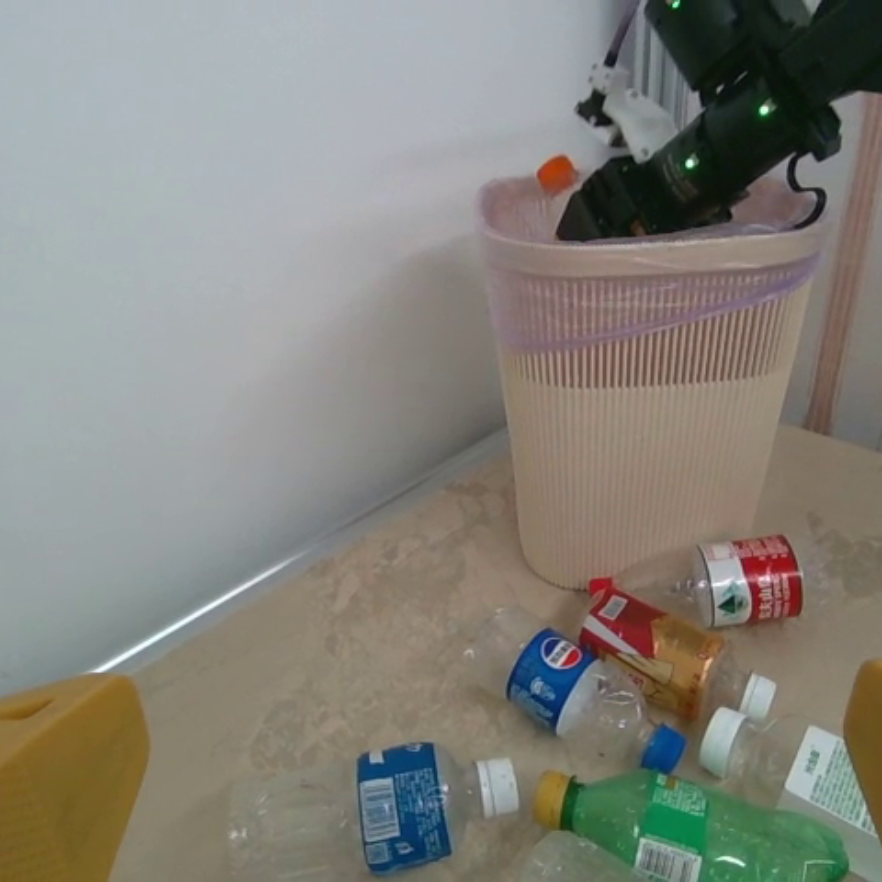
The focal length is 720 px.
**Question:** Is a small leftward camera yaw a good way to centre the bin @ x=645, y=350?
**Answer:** No

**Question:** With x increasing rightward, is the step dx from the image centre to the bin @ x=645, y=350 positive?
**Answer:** Yes

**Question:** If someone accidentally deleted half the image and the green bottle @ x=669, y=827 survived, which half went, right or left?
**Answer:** Left

